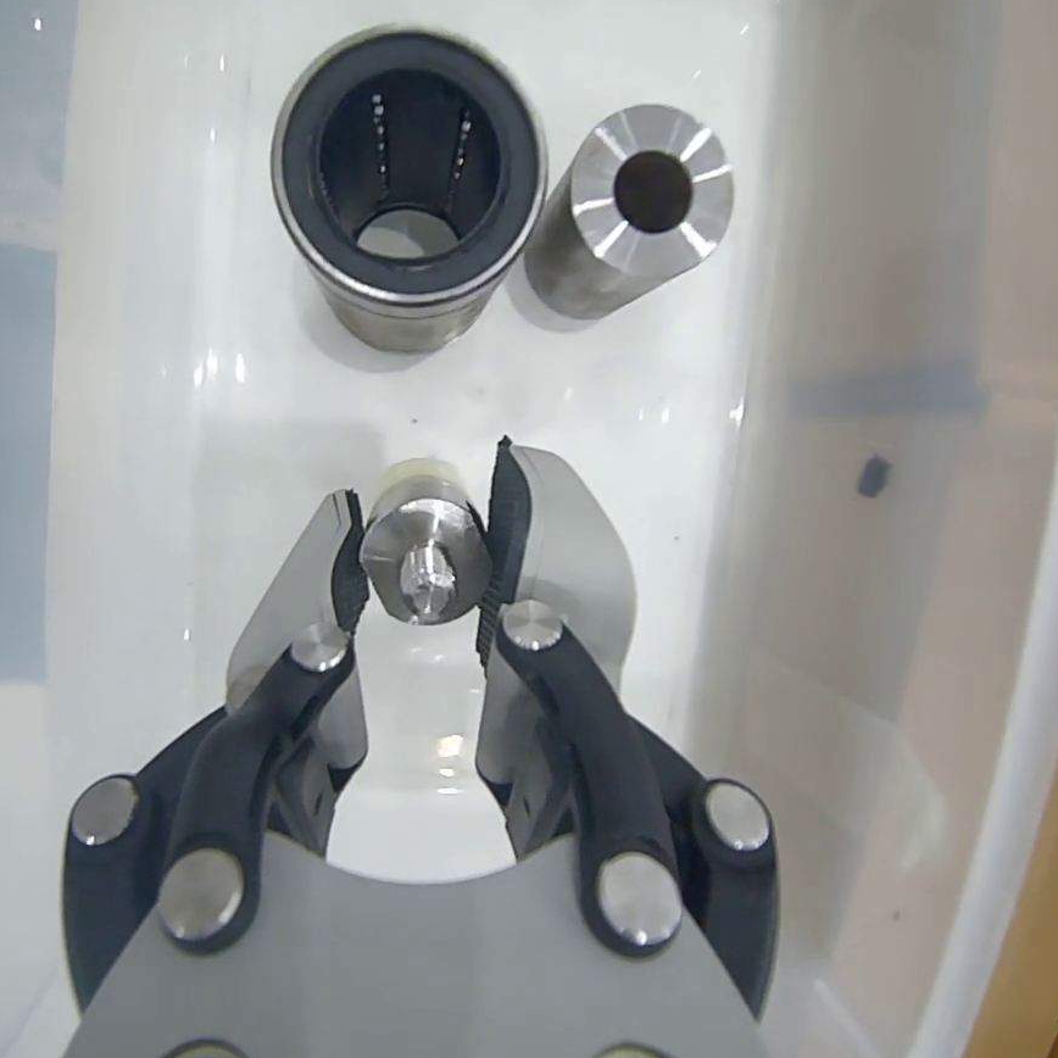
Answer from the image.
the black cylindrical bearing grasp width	0.050 m.
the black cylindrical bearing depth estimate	0.137 m.
